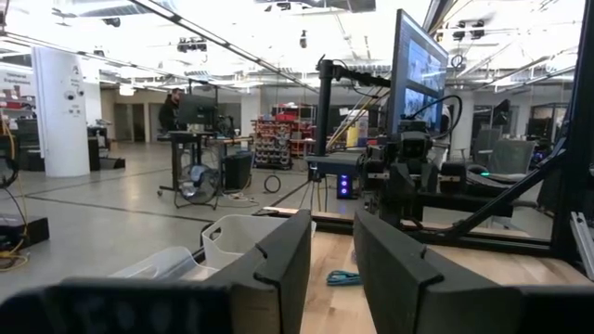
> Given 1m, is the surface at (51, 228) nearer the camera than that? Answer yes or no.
no
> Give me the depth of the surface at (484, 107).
Close to 5.00m.
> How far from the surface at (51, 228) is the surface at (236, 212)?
1.81m or so.
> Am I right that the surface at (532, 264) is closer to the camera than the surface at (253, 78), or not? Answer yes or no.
yes
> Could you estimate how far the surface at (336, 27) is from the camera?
I'd say 5.12m.
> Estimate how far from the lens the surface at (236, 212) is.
Its depth is about 3.53m.
